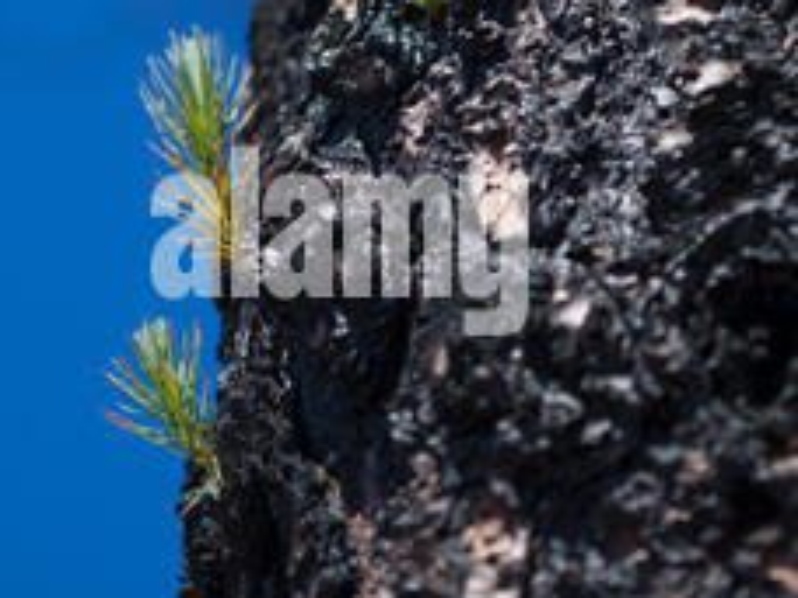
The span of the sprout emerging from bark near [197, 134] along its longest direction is 12.0 cm.
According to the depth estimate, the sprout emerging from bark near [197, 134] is 83.7 cm from the camera.
